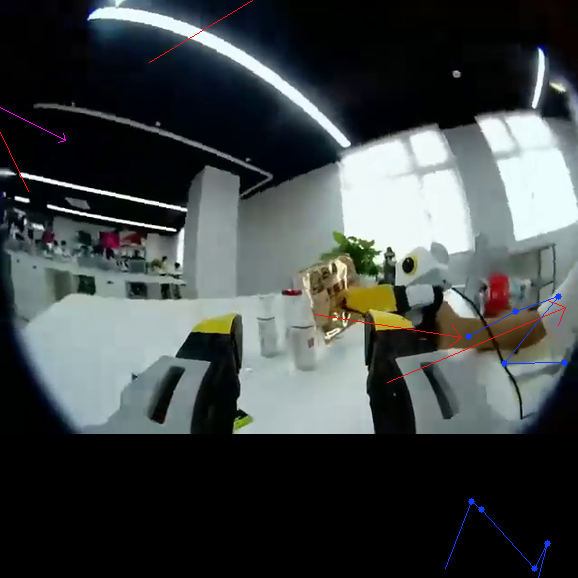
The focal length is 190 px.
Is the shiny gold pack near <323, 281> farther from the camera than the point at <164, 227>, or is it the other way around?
Looks like the point at <164, 227>.
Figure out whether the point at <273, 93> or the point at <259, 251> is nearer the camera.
Should be the point at <273, 93>.
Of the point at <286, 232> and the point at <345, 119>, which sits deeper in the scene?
The point at <286, 232> is the farther one.
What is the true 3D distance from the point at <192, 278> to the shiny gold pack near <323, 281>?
Just about 2.72 meters.
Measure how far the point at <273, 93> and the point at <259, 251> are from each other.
Best guess: 2.62 meters.
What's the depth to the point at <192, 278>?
It's 2.33 meters away.
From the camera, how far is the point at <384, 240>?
Depth: 2.19 meters.
